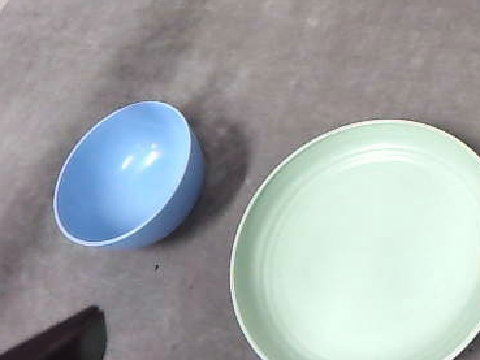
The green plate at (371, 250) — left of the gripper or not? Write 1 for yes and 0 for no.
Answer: 0
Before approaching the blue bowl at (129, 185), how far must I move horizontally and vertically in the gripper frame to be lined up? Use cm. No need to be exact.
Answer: 17 centimetres left, 12 centimetres down
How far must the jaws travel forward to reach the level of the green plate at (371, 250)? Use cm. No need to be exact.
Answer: ~26 centimetres
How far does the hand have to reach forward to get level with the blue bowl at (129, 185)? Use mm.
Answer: ~392 millimetres
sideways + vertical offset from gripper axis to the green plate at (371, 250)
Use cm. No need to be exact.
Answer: 4 centimetres right, 12 centimetres down
